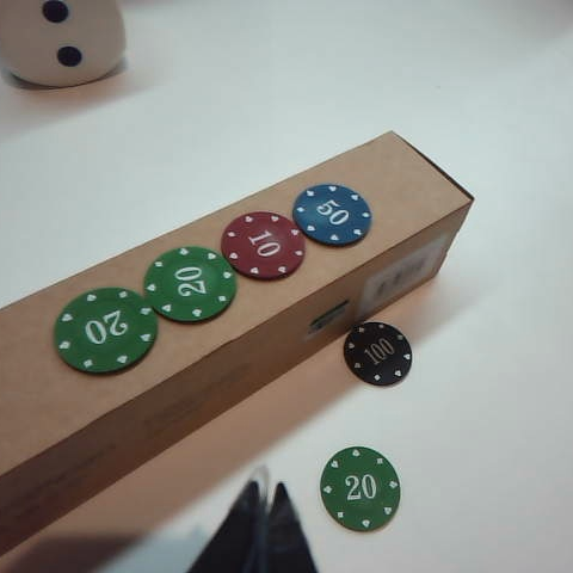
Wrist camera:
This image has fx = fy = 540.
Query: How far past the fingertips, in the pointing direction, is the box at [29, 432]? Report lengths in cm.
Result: 7.8 cm more.
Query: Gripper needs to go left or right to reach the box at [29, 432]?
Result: Left, no doubt.
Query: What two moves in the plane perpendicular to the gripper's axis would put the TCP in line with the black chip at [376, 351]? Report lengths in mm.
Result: Move 41 mm right and 99 mm down.
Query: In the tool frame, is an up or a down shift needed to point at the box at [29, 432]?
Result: Move the gripper down.
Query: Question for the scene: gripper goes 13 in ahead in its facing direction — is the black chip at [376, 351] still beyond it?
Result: no
